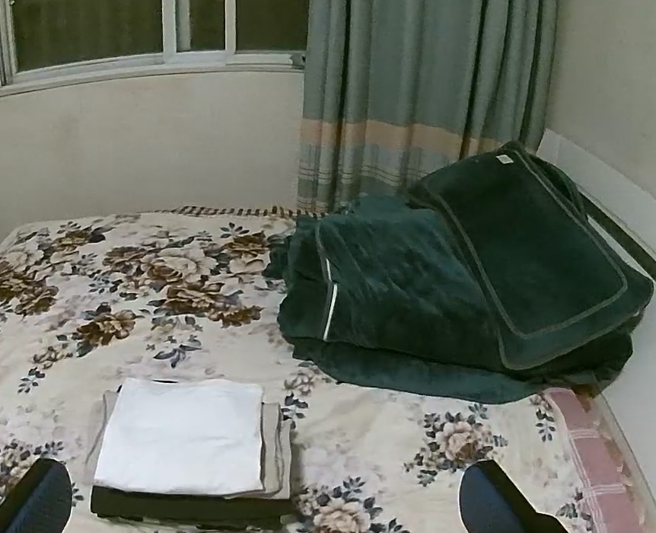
The surface at [12, 179] is how far from the surface at [306, 332]? (in m) 2.02 m
What is the distance between the camera and the surface at [306, 332]? (in m) 1.27 m
From the camera's point of view, is the surface at [651, 304] or the surface at [123, 184] farther away? The surface at [123, 184]
Depth estimate for the surface at [12, 179], please. (in m) 2.14 m
Where along the depth axis is the surface at [309, 295], counting from the camera? (in m) 1.32 m
What distance is the surface at [476, 355] from the camera at? (in m) 1.24 m
